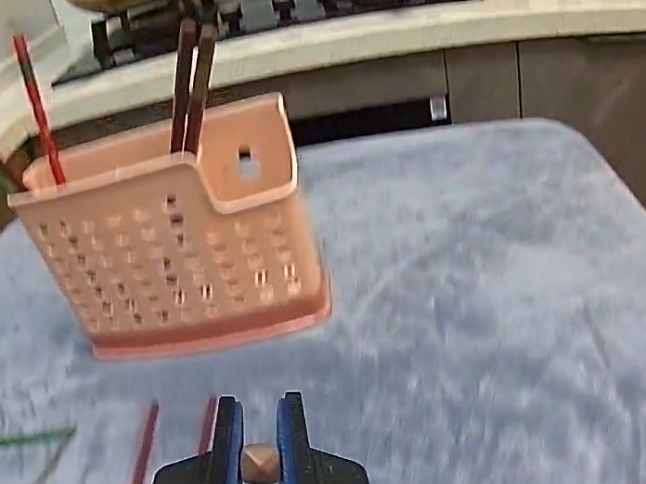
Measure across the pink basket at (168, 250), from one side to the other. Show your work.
Actual size ≈ 16.2 cm
Opposite edges: (140, 129), (196, 350)
Size in the image = √((196 - 140)² + (350 - 129)²) = 228 px
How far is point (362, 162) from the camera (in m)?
0.572
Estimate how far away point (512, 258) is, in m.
0.399
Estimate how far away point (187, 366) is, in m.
0.399
